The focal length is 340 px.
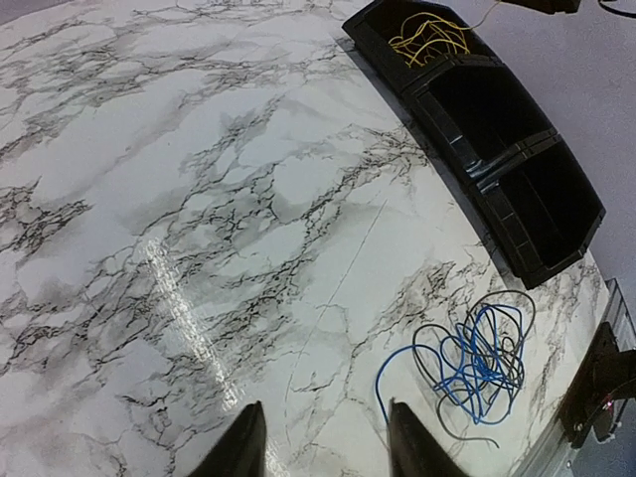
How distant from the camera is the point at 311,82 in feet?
1.054

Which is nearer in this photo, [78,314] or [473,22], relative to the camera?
[78,314]

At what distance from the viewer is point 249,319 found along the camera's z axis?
0.708 ft

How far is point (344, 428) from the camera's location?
0.683 feet

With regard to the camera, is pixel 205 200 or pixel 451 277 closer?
pixel 205 200

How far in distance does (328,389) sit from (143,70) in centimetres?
32.0

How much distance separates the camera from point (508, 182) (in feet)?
1.238

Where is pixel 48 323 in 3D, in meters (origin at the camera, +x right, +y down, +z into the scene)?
(-0.180, 0.051, 0.164)

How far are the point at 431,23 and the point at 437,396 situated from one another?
43.4 centimetres

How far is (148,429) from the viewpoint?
0.544 ft

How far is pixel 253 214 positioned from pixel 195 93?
132 millimetres

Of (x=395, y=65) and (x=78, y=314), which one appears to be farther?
(x=395, y=65)

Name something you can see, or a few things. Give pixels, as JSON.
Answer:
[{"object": "tangled blue-and-black wires", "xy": [477, 363]}]

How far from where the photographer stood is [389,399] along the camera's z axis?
0.227m

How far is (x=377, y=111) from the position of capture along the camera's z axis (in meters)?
0.338

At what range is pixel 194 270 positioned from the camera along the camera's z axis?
0.703ft

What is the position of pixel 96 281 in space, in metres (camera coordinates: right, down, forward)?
(-0.151, 0.024, 0.187)

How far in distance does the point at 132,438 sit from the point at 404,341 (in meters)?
0.206
